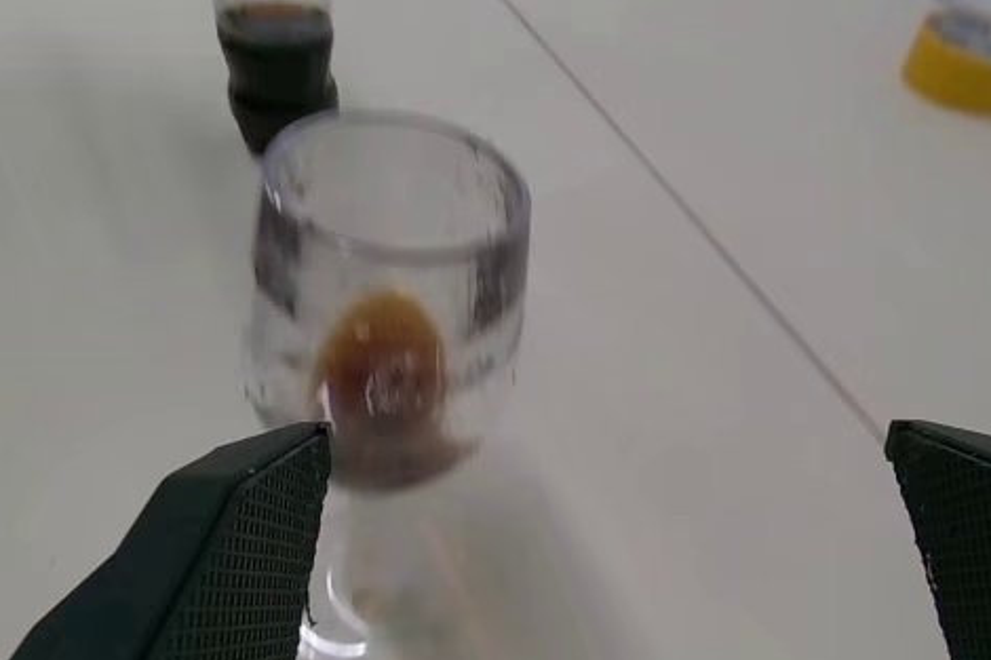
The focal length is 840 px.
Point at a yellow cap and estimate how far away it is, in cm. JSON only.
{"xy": [970, 62], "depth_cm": 55.0}
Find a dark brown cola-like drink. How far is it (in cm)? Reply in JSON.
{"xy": [277, 41], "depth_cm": 39.8}
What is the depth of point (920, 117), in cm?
56.1
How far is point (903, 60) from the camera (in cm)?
61.3
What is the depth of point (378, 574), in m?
0.29
